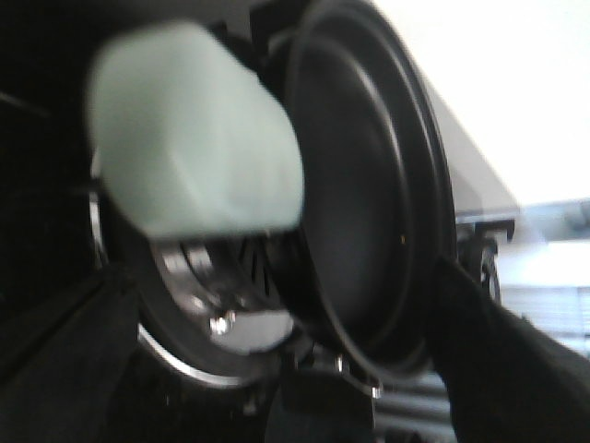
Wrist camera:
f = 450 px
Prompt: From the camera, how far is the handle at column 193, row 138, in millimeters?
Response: Roughly 71 mm from the viewpoint.

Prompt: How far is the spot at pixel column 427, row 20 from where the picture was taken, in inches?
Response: 20 in, roughly.

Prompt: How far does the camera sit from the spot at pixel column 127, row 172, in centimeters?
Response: 8 cm.

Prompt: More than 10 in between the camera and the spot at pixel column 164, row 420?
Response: nope

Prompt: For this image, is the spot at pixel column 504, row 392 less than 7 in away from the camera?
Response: yep

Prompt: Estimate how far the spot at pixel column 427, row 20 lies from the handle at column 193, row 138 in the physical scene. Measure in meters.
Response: roughly 0.50 m

